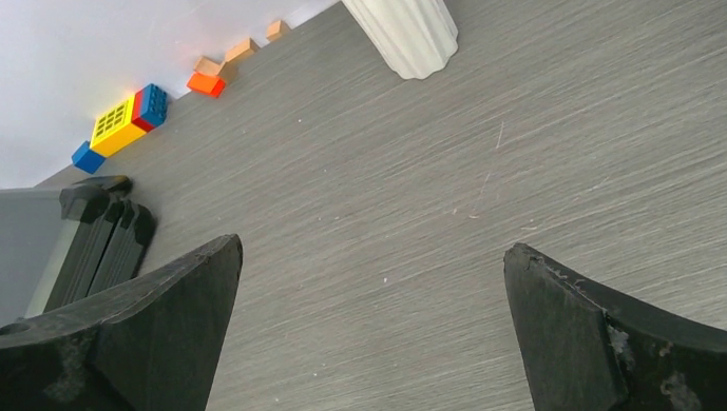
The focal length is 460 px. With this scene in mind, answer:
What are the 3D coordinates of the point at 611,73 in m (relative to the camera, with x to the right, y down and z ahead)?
(0.210, -0.112, 0.374)

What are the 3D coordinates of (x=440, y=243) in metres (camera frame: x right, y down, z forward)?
(0.067, 0.033, 0.392)

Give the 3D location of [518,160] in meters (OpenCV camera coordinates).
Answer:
(0.133, -0.039, 0.386)

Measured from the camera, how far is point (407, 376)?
0.361 meters

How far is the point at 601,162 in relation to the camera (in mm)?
348

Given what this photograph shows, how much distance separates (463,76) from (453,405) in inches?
11.96

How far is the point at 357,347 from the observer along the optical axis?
394 mm

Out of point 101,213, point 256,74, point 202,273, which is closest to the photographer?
point 202,273

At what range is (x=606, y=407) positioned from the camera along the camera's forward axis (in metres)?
0.083

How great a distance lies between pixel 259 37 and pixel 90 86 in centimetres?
28.5

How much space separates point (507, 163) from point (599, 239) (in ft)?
0.330

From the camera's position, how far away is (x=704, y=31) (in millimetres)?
348

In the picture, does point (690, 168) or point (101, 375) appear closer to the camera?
point (101, 375)

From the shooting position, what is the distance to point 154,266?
0.585 meters

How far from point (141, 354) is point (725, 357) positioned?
0.096 m

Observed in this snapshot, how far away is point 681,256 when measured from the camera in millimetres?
296

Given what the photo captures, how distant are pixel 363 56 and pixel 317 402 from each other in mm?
381

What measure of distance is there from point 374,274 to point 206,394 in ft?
0.961

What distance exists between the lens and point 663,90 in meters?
0.346

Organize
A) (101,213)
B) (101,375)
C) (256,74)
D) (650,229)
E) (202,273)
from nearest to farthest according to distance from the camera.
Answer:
(101,375) → (202,273) → (650,229) → (101,213) → (256,74)

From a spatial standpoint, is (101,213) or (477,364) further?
(101,213)

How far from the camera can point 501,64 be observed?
17.15 inches

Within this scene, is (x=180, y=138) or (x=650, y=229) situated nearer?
(x=650, y=229)
